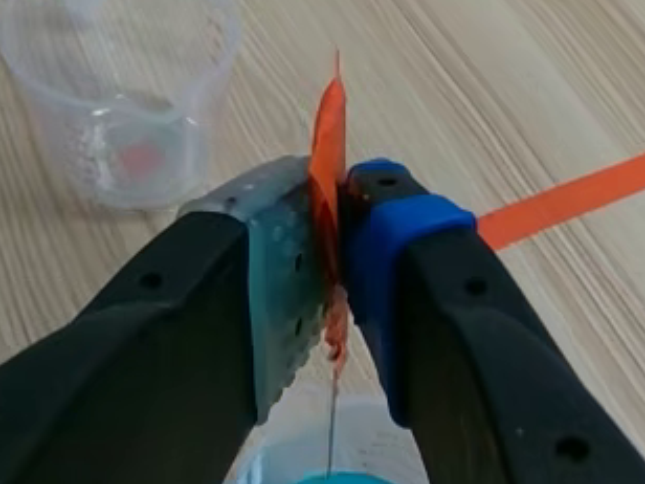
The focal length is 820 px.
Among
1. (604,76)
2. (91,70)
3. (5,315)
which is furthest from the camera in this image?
(604,76)

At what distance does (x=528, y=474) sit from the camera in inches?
2.49

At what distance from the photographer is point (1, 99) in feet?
1.360

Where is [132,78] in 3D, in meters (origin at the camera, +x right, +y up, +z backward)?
(-0.096, 0.084, -0.427)

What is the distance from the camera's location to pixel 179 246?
98 millimetres

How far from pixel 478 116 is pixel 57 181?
0.709 ft

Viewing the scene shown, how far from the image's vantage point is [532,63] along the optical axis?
46.5 centimetres

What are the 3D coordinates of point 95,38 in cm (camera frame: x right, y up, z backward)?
(-11.8, 10.7, -43.7)

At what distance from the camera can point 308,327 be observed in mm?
127

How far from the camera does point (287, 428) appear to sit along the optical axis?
0.344 metres

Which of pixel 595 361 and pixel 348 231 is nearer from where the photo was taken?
pixel 348 231

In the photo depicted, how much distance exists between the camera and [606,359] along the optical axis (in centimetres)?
37.3

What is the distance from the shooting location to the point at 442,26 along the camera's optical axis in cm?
47.3

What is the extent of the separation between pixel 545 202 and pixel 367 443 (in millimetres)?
157

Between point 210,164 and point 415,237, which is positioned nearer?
point 415,237

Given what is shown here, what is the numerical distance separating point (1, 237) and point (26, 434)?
1.081 ft

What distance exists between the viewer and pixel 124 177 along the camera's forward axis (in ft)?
1.169

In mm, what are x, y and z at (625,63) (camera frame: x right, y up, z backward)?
(183, 108, -474)

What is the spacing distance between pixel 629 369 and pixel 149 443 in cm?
33.0

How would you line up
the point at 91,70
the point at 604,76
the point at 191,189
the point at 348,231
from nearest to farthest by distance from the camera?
the point at 348,231 → the point at 191,189 → the point at 91,70 → the point at 604,76

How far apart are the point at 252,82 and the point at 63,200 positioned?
113mm
